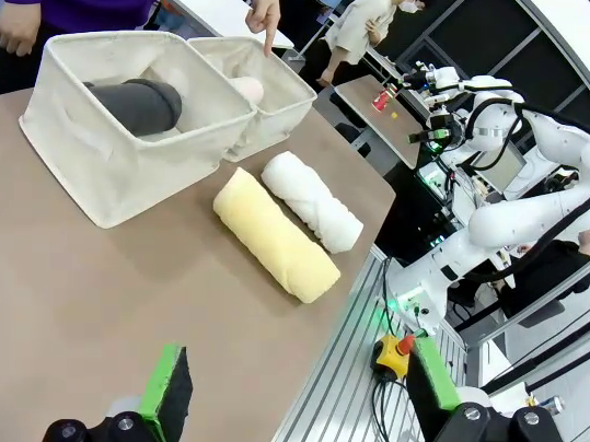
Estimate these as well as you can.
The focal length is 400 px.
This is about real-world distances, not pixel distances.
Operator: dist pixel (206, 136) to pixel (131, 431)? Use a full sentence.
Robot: The estimated distance from pixel (131, 431) to pixel (206, 136) is 0.443 m.
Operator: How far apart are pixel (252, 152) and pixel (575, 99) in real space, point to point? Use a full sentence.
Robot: As the crow flies, pixel (252, 152) to pixel (575, 99) is 4.316 m.
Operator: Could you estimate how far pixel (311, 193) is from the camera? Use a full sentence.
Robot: The z-distance from the camera to pixel (311, 193) is 0.703 m.
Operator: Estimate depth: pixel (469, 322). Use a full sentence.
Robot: Along the camera's viewing axis, pixel (469, 322) is 2.686 m out.
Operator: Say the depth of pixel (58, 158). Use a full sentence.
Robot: The camera sees pixel (58, 158) at a depth of 0.429 m.
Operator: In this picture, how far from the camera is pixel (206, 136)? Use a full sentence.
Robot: Pixel (206, 136) appears at a camera distance of 0.491 m.
